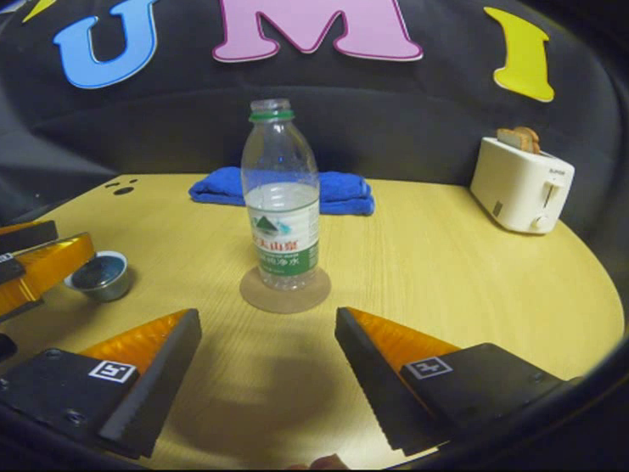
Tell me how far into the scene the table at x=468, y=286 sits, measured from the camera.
Roughly 10.7 inches
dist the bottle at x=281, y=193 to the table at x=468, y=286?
Roughly 10.3 inches
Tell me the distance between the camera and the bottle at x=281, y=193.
Roughly 7.7 inches
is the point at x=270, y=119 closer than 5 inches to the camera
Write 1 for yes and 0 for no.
0
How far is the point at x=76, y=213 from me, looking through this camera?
Roughly 15.7 inches
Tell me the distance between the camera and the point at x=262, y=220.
Roughly 8.2 inches
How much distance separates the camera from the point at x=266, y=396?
Roughly 6.2 inches
